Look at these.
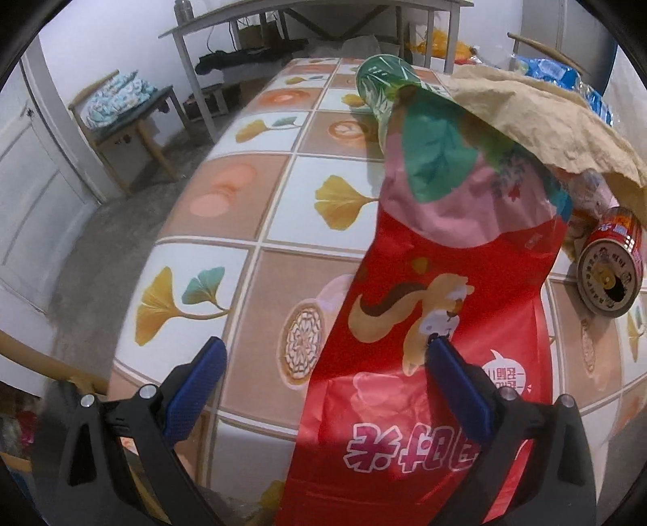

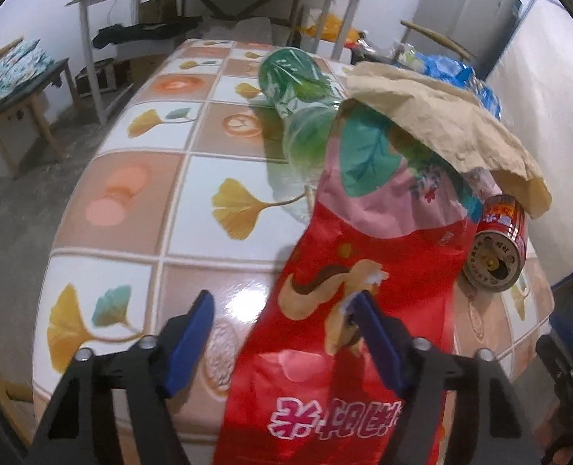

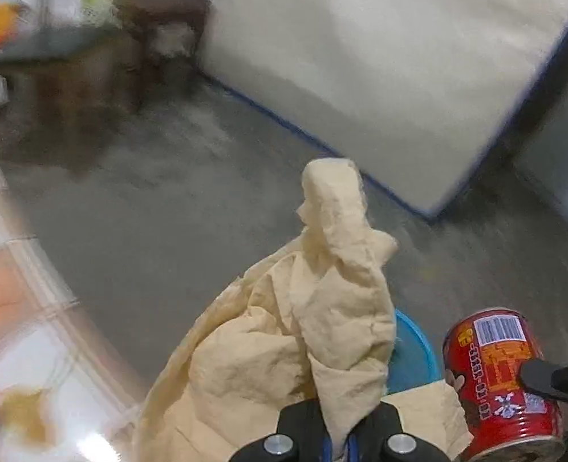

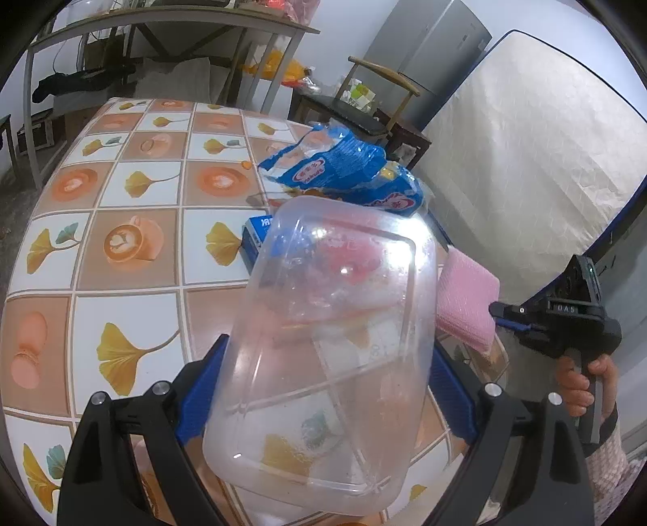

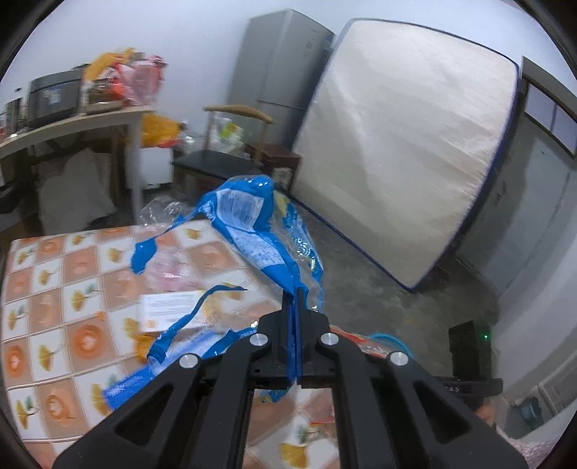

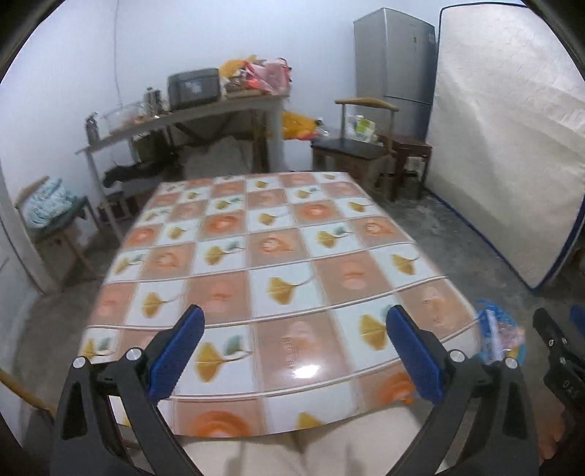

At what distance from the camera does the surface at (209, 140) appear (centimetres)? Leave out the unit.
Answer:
166.3
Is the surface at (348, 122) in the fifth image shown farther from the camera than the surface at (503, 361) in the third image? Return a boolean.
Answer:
True
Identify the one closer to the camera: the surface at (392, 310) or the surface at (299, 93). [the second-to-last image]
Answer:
surface at (392, 310)
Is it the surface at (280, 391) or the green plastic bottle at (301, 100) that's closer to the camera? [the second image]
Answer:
surface at (280, 391)
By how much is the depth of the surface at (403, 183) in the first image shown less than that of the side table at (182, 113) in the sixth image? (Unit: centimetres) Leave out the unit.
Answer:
68.2
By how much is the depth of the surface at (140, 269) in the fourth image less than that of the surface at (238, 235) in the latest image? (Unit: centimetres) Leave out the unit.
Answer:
24.3
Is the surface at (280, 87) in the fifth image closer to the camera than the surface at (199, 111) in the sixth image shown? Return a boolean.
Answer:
False
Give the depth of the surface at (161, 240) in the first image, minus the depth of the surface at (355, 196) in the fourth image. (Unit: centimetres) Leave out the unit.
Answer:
-12.7
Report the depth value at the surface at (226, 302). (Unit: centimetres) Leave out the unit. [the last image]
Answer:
28.2
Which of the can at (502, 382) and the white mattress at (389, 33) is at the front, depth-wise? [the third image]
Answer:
can
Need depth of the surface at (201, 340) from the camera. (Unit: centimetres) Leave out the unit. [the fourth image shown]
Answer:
15.5
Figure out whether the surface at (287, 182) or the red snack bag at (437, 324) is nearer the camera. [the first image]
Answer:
red snack bag at (437, 324)
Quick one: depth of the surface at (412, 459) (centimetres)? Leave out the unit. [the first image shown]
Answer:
8.1
